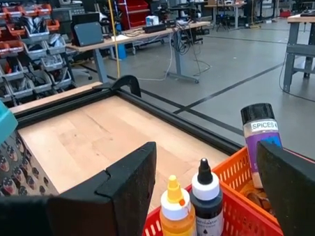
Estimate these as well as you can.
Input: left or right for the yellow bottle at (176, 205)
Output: Left
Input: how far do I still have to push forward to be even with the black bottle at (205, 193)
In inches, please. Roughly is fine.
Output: 3 inches
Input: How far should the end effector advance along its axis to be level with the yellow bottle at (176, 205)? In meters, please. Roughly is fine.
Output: 0.06 meters
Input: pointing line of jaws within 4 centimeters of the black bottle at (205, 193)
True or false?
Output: False
